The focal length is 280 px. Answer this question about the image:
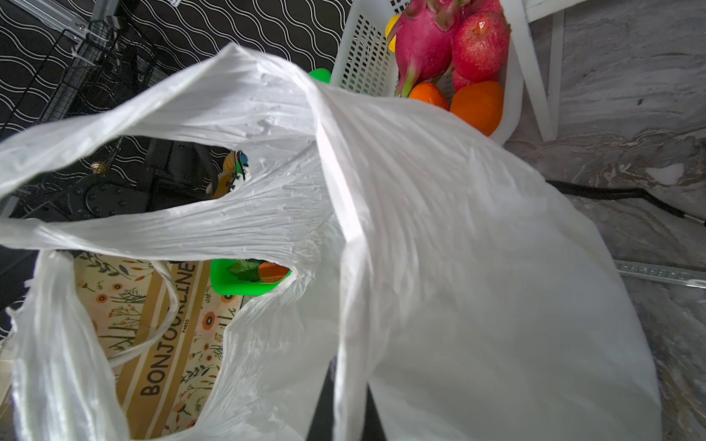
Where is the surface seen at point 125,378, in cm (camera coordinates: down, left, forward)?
(23.0, 35.4, 43.1)

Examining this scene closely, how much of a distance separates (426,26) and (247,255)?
299mm

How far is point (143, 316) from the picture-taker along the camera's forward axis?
455 mm

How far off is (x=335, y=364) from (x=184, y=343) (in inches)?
21.14

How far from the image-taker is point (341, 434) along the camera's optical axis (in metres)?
0.06

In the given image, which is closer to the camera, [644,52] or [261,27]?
[644,52]

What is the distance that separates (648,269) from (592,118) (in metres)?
0.15

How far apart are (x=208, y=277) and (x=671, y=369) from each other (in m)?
0.62

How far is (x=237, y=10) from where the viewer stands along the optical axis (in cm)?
54.2

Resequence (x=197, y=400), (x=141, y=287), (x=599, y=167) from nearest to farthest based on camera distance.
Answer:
1. (x=599, y=167)
2. (x=141, y=287)
3. (x=197, y=400)

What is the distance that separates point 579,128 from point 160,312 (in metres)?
0.63

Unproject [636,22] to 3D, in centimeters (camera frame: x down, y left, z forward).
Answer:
(-18.9, -28.8, 29.0)

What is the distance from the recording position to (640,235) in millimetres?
242

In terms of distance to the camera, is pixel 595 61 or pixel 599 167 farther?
pixel 595 61

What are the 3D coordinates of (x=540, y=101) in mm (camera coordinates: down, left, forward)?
(-101, -169, 255)

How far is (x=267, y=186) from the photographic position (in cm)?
18.0

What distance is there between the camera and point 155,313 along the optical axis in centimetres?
46.7

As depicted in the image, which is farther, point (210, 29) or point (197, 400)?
point (210, 29)

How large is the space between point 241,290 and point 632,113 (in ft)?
1.76

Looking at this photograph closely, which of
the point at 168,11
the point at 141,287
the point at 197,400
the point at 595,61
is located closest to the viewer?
the point at 595,61

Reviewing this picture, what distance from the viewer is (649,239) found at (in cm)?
23.8

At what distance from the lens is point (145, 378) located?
1.471 feet

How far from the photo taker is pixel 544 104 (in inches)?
10.16
